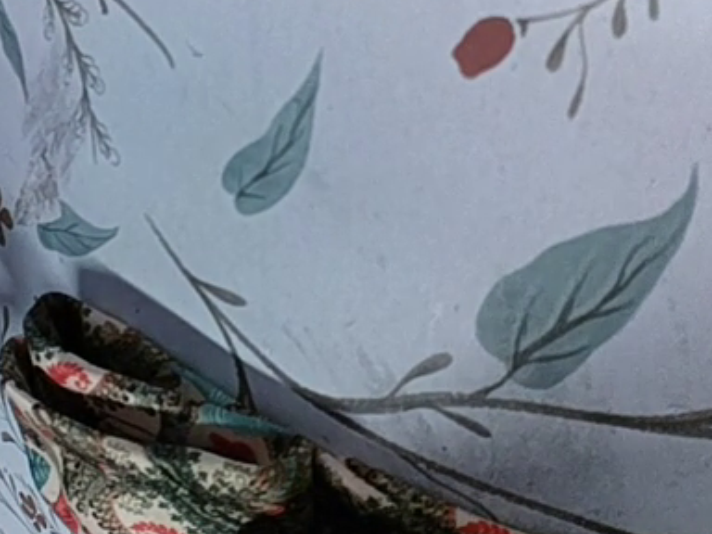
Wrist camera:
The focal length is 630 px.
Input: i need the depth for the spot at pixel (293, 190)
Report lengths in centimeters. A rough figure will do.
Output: 9
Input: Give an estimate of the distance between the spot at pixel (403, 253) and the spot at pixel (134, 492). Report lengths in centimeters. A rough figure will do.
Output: 6
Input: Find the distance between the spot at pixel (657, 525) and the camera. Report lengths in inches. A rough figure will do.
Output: 3
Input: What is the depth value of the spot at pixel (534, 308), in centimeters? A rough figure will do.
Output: 7
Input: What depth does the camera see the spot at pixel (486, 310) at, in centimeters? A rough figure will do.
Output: 8
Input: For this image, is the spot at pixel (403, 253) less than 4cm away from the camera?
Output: No.
